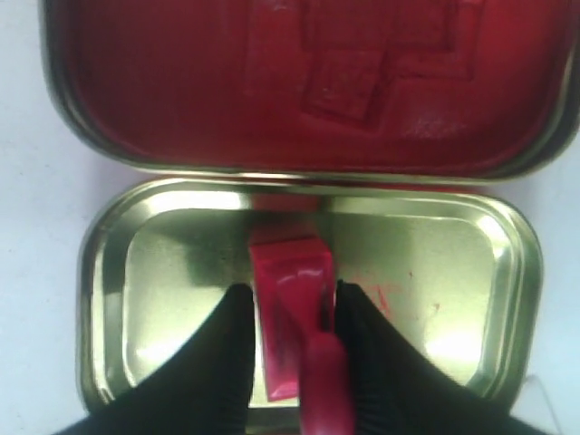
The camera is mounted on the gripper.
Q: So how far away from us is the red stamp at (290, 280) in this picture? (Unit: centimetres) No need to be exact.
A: 11
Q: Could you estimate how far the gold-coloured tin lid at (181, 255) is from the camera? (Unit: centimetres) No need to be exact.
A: 13
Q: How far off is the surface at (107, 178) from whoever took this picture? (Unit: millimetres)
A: 128
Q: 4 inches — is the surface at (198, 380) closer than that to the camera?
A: Yes
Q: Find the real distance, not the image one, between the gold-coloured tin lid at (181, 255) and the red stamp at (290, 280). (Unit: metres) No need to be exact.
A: 0.04
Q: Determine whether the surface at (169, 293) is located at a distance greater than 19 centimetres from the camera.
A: No
